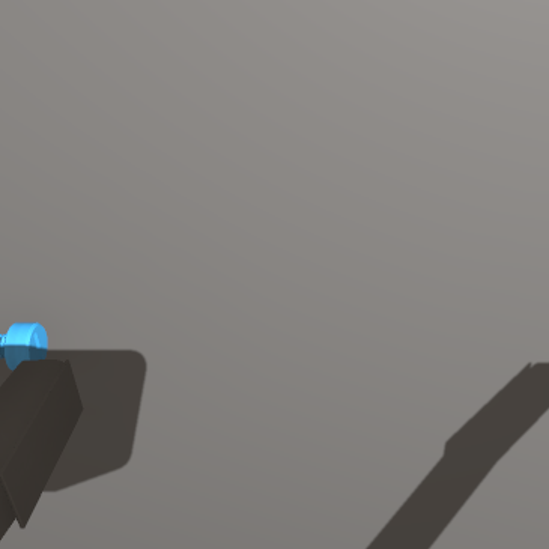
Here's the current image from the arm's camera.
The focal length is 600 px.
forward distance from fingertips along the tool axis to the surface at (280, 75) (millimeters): 19
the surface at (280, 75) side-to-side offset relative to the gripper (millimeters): 14 left
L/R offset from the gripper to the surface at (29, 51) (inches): 2.1 left
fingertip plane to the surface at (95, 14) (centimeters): 1.8
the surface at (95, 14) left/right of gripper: left
